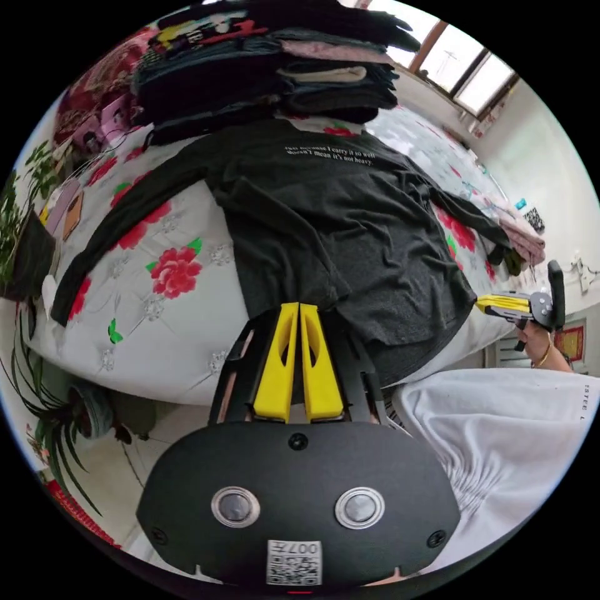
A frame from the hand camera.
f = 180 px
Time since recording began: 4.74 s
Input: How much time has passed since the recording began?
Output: 4.74 seconds have passed since the recording began.
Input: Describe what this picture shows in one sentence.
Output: A gripper with yellow fingers is at the edge of a dark gray long-sleeved shirt spread on a white bed cover with red flowers, with stacks of folded clothes behind it and a second gripper at the right.
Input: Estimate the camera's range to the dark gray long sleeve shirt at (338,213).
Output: The camera is 26.6 centimeters from the dark gray long sleeve shirt at (338,213).
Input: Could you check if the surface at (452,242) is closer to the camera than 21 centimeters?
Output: no
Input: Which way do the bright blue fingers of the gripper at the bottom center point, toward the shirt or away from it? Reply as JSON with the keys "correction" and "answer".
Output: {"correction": "The gripper's fingers are yellow, not bright blue.", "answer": "toward the shirt"}
